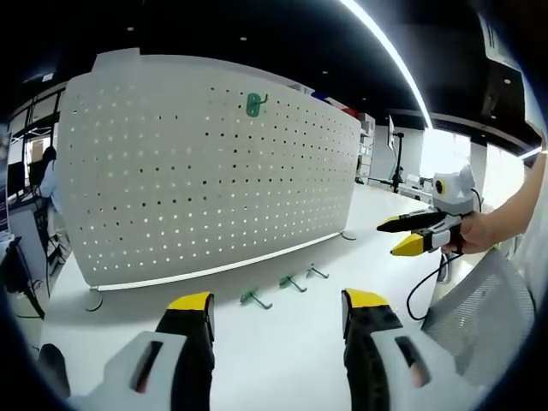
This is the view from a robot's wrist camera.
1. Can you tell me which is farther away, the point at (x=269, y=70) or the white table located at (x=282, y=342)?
The point at (x=269, y=70).
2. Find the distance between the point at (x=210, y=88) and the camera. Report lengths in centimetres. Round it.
23 centimetres.
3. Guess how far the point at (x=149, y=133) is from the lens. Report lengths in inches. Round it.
8 inches.
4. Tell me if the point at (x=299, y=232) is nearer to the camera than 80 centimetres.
Yes.
